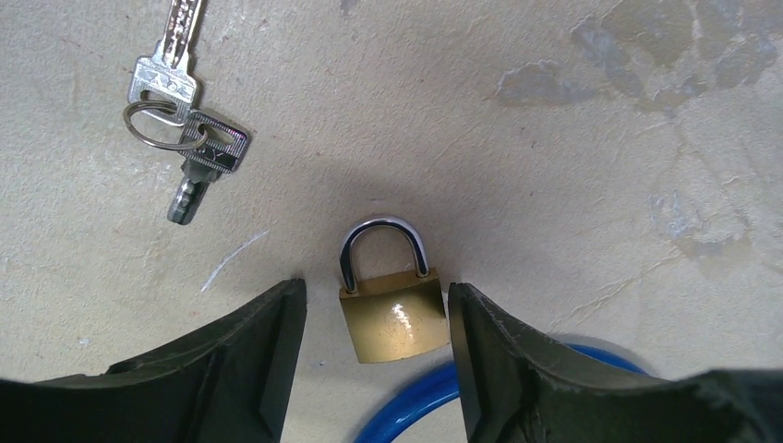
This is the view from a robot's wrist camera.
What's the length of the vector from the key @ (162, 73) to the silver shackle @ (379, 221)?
8.0 centimetres.
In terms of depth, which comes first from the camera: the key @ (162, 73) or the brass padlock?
The key.
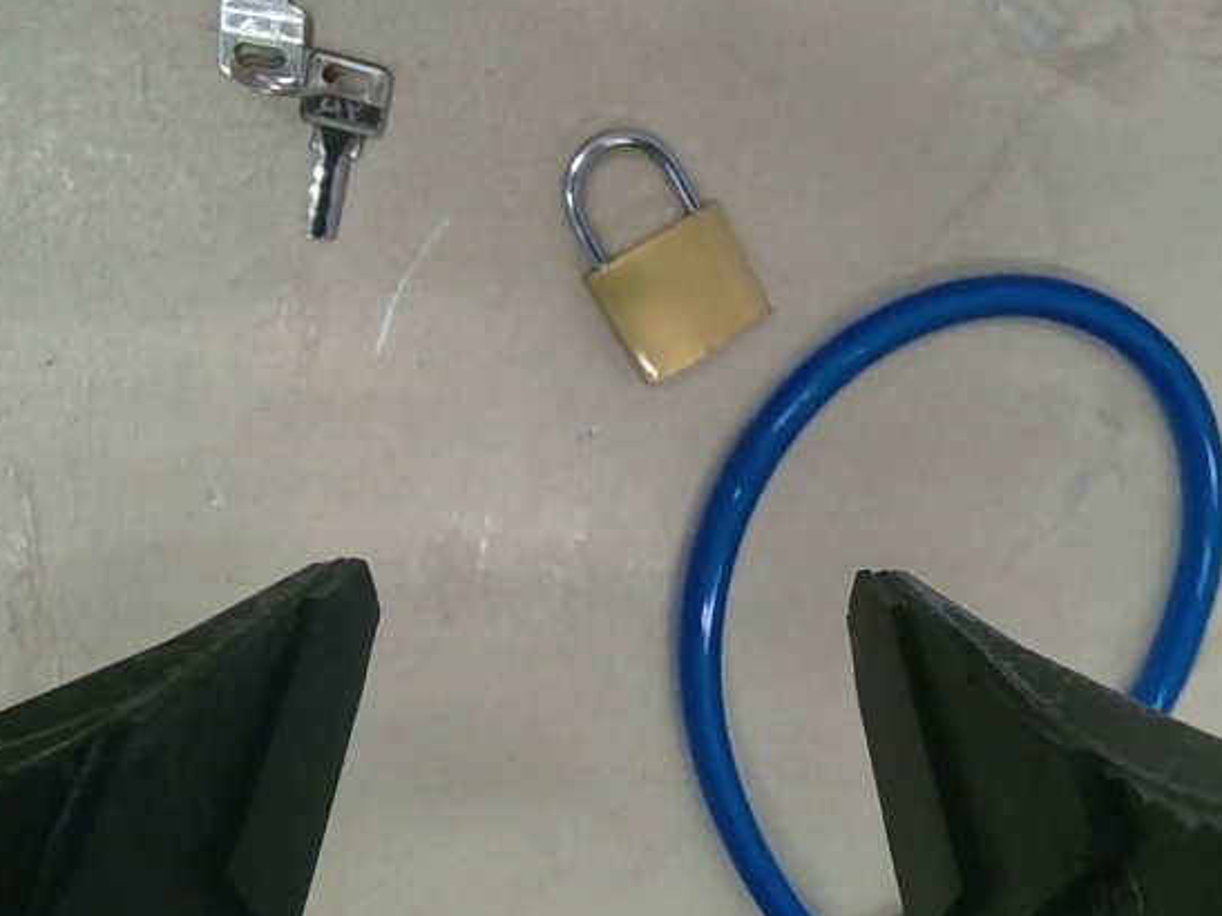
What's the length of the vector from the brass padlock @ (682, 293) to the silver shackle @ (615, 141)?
3.9 centimetres.
